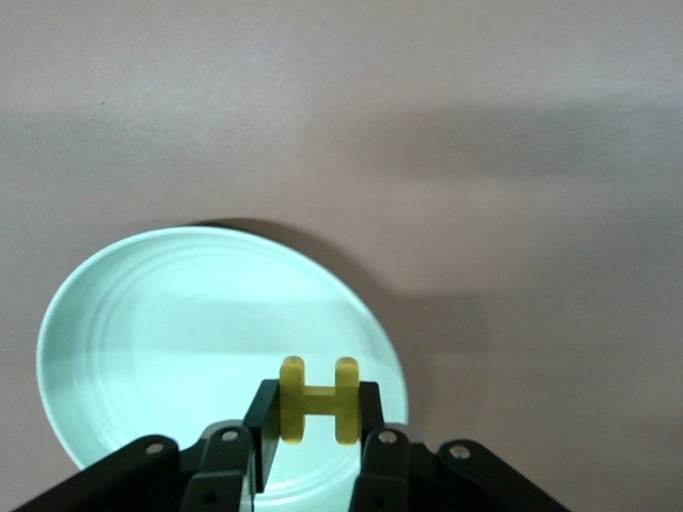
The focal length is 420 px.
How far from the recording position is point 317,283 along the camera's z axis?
0.690 ft

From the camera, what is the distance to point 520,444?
0.245m

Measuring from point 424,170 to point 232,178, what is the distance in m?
0.095

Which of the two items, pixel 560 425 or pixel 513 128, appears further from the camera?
pixel 560 425

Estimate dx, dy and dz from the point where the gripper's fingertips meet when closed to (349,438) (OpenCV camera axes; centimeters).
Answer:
(1.2, 0.5, -0.9)

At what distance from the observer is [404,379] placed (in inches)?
9.29

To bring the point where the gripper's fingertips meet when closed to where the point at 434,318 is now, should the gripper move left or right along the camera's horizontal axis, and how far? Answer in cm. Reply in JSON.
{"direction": "right", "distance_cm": 5.9}

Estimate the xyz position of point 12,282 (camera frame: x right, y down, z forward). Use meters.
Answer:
(-0.191, 0.012, 0.235)

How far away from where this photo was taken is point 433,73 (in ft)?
0.609

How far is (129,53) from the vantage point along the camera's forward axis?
0.630 ft

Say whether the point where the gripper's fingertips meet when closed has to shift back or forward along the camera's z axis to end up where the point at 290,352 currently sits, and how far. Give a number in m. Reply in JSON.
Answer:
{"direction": "forward", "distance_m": 0.066}

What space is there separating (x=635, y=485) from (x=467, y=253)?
18.4cm

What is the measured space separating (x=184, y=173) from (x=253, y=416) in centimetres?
13.2

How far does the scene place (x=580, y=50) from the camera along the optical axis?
17.9cm

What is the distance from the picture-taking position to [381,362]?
21.2cm

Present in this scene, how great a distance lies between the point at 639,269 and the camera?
0.207 meters

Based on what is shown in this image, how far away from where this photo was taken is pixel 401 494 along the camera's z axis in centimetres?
8.7

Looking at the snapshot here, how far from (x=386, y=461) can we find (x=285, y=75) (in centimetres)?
16.6

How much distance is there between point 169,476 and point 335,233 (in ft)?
0.438

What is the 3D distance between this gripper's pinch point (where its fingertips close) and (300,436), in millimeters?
12

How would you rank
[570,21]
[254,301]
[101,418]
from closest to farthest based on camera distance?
[570,21], [254,301], [101,418]

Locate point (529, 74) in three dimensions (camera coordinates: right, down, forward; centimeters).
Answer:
(8.2, -8.3, 18.3)

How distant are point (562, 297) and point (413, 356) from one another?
85 millimetres

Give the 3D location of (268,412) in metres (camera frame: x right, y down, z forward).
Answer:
(-0.025, 0.050, 0.136)

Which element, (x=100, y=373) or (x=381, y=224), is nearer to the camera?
(x=381, y=224)

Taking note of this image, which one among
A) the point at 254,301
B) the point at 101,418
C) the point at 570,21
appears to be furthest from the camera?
the point at 101,418
